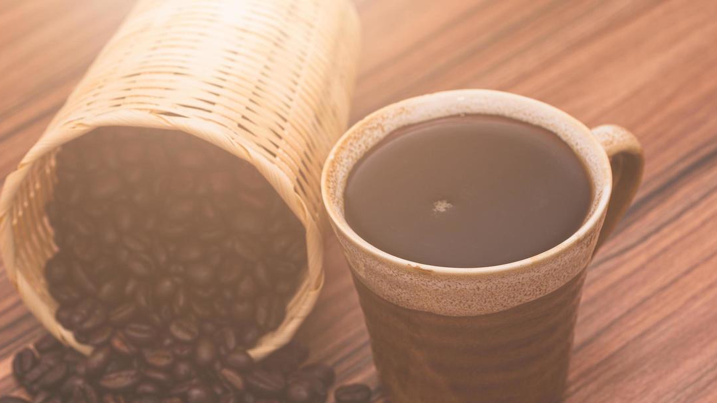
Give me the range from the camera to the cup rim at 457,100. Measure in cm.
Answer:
44.9 centimetres.
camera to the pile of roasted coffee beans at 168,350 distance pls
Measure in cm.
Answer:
47.4 centimetres.
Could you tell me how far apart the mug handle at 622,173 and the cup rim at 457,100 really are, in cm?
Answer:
5.4 centimetres.
